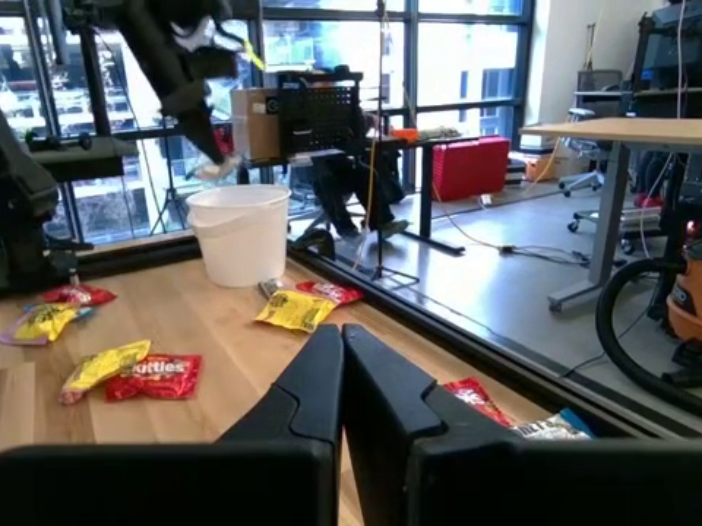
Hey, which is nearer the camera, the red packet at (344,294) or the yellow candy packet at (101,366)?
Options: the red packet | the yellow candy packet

the yellow candy packet

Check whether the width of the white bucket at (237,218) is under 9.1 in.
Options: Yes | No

Yes

